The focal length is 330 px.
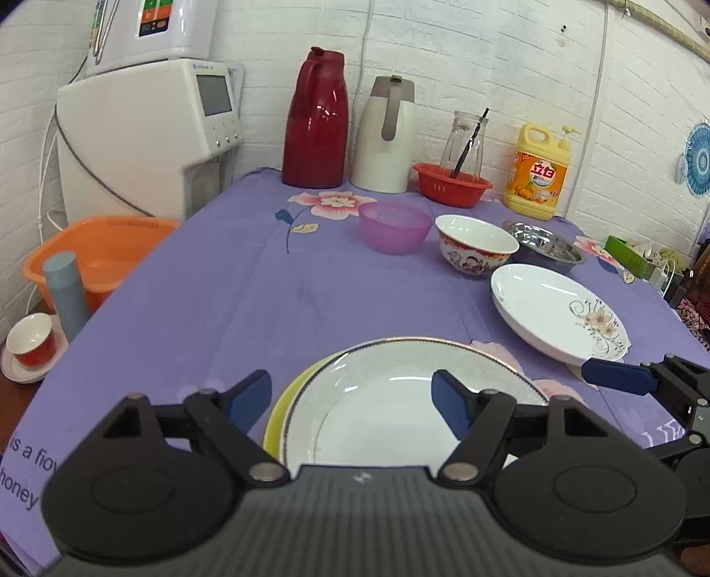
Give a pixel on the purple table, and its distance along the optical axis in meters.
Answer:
(249, 284), 0.314 meters

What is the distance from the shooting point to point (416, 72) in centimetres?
66.5

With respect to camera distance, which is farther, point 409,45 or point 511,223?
point 409,45

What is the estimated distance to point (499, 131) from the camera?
74.2cm

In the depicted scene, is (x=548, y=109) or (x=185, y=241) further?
(x=548, y=109)

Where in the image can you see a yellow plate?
(284,413)

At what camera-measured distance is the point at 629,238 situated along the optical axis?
901 millimetres

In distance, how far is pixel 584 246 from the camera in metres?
0.64

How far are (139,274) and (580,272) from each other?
0.65 metres

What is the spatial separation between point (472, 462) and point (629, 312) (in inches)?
20.21

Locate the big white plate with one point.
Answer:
(413,400)

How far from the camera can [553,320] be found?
342 millimetres

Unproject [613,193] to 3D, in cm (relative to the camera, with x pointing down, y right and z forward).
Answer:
(-33.1, 80.7, 81.7)

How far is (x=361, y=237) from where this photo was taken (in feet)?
1.48

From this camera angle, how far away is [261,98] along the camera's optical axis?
2.248 ft

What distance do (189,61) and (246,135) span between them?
0.971 feet

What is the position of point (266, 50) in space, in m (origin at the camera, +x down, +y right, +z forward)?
(-0.597, -0.244, 0.617)

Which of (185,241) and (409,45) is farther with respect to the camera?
(409,45)

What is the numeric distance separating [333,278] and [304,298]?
47 mm

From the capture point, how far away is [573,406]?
0.262ft
